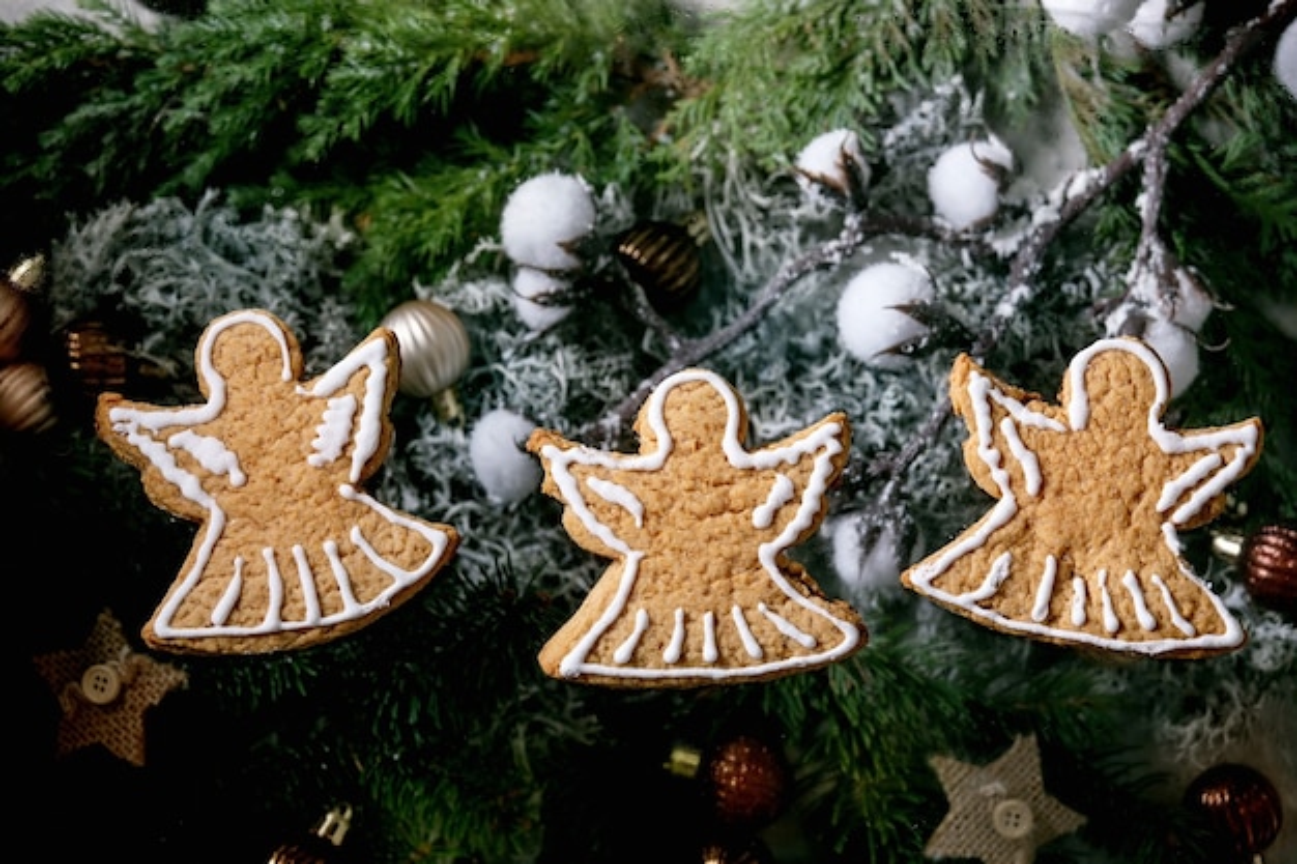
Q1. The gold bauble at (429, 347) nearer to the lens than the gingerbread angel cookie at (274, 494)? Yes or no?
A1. no

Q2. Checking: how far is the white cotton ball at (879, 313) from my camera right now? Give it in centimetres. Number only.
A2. 53.8

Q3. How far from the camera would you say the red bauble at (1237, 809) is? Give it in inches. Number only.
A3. 21.7

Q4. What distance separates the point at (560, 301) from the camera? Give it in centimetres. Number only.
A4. 55.6

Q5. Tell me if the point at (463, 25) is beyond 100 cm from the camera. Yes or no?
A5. no

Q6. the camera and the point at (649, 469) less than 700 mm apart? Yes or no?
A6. yes

